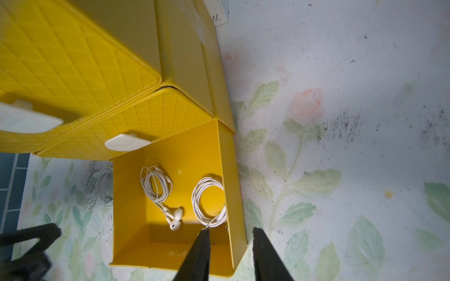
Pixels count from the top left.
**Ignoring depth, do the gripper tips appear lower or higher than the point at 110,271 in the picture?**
higher

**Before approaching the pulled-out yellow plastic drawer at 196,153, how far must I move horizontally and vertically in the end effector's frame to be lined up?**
left by 0.054 meters / down by 0.042 meters

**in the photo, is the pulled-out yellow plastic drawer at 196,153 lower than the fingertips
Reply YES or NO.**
NO

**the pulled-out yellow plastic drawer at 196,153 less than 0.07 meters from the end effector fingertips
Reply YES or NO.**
NO

